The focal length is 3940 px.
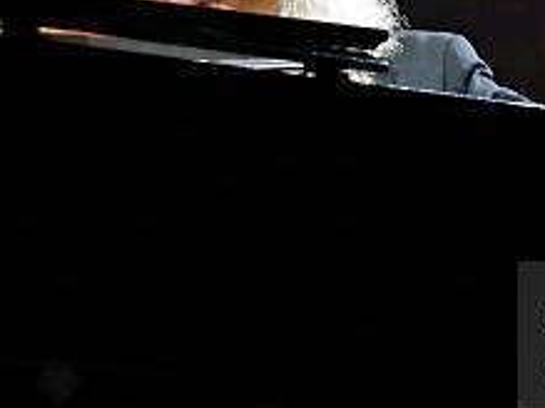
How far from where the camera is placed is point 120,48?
10.5 ft

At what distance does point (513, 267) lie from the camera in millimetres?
3274

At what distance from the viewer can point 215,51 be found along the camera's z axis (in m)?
3.25

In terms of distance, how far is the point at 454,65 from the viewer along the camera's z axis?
4.32 metres

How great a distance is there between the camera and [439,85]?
4.32m

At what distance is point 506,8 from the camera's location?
979 cm

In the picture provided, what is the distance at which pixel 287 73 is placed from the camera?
3188 millimetres

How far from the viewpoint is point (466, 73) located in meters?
4.30

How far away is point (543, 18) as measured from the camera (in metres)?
10.0
